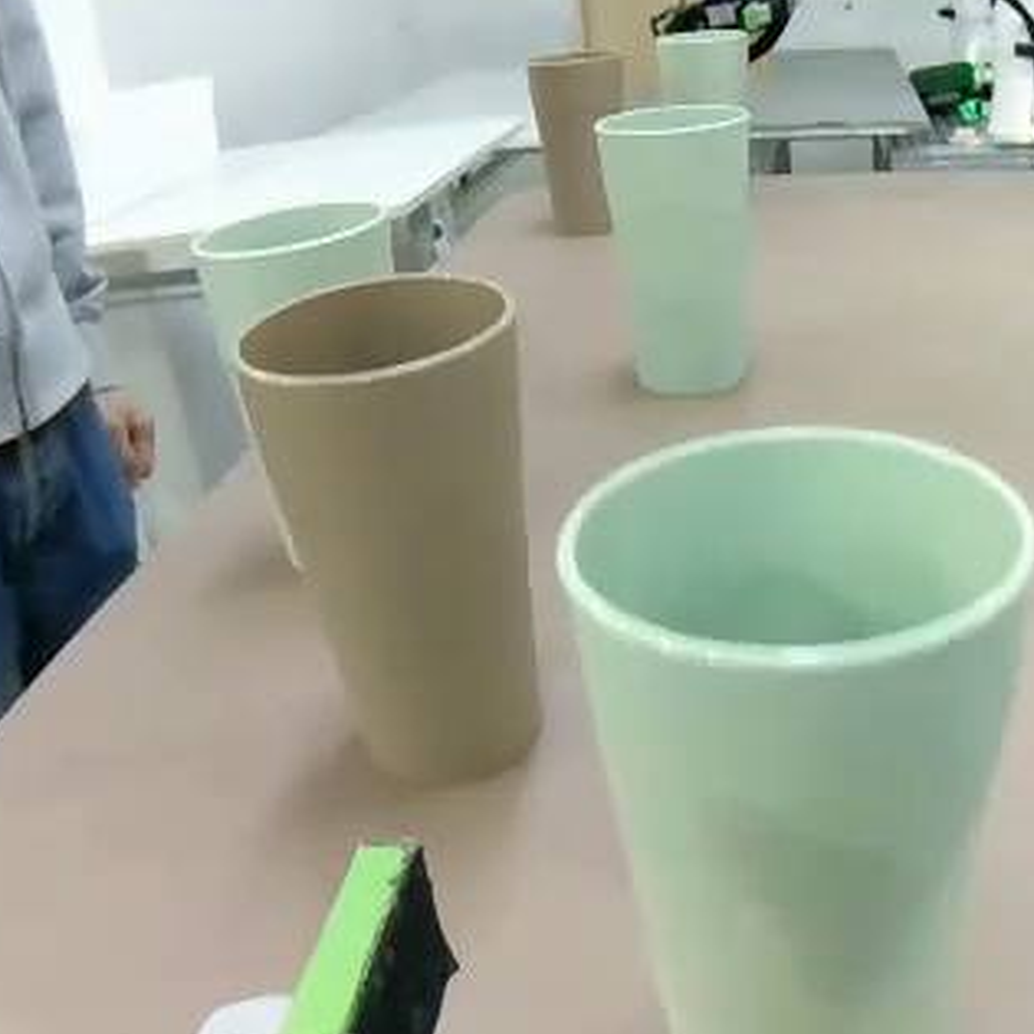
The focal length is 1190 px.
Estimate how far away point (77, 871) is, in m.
0.371
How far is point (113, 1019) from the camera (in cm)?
31.1
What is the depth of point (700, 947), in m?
0.224
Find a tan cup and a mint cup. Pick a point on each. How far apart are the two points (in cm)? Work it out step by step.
Tan cup: pixel (382, 385), depth ≈ 31.7 cm
Mint cup: pixel (799, 599), depth ≈ 25.8 cm
Difference in the image plane ≈ 11.7 cm
Depth difference = 31.7 - 25.8 = 5.9 cm
Distance = √(difference in the image plane² + depth difference²) = √(11.7² + 5.9²) = 13.1 cm
